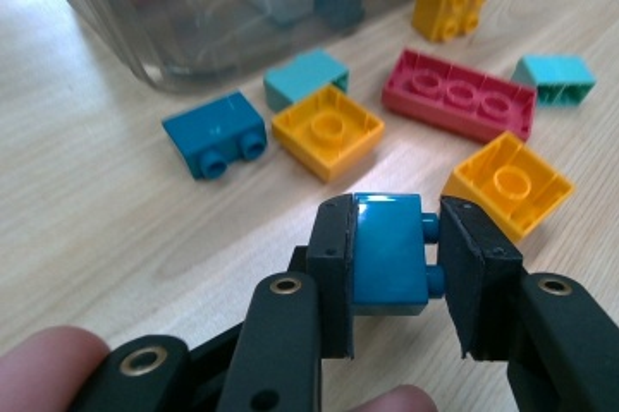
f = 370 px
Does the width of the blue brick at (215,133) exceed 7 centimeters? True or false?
false
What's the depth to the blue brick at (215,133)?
134 millimeters
